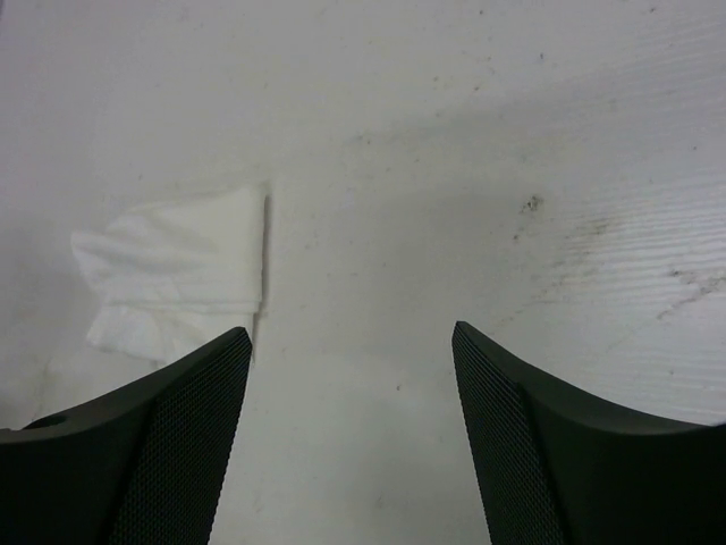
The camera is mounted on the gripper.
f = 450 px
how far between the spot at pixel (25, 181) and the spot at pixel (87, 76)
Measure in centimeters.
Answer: 14.2 centimeters.
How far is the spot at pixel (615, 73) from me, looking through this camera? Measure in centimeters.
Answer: 21.1 centimeters.
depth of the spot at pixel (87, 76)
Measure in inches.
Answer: 18.5 inches.
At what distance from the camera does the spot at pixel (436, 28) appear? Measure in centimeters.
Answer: 26.5 centimeters.
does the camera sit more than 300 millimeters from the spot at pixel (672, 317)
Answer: No.
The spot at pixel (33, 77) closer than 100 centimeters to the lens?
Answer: Yes.
